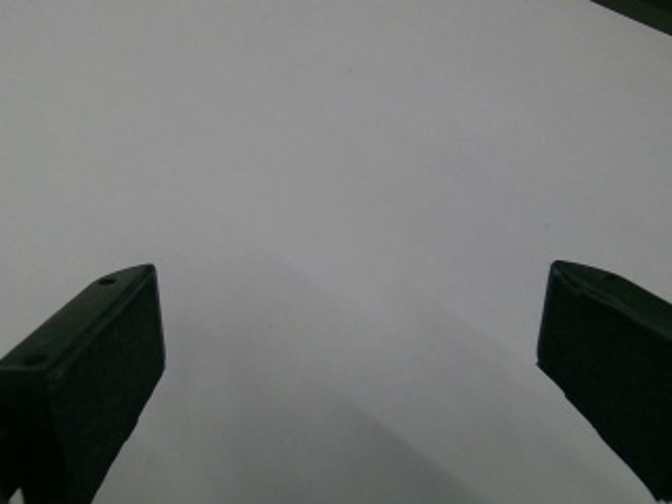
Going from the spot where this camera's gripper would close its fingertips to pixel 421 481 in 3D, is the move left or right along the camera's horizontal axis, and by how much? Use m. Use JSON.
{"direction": "right", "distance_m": 0.019}

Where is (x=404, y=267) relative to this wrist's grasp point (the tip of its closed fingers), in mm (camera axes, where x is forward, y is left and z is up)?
(50, -21, 1)

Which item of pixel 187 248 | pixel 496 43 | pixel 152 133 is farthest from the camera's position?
pixel 496 43

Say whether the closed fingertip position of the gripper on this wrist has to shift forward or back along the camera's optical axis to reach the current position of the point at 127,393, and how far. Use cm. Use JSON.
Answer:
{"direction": "back", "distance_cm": 3.7}

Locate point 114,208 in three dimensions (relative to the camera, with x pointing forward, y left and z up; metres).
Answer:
(0.150, 0.075, 0.014)

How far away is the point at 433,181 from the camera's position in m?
0.195

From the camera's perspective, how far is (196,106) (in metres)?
0.191

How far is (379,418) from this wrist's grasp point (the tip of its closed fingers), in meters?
0.044

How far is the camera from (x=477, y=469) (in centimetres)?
12.6

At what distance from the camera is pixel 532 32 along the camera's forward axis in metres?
0.311

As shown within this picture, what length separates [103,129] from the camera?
170mm

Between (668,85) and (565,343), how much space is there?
30.0cm

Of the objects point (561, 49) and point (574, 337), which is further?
point (561, 49)

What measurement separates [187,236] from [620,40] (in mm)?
340

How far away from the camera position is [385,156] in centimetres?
19.8

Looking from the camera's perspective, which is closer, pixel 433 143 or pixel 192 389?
pixel 192 389

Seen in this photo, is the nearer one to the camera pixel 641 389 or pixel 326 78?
pixel 641 389

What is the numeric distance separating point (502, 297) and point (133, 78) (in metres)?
0.175

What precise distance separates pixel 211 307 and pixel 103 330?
0.221ft

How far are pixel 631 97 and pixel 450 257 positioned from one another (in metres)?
0.199

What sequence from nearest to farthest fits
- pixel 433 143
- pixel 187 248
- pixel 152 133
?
pixel 187 248, pixel 152 133, pixel 433 143

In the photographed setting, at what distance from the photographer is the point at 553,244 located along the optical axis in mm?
187

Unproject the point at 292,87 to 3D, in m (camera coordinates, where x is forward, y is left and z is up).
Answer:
(0.214, 0.021, 0.078)

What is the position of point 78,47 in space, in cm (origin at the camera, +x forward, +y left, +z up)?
(19.7, 11.5, 9.2)

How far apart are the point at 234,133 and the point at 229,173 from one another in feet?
0.077

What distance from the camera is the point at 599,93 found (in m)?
0.276

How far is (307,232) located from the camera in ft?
0.534
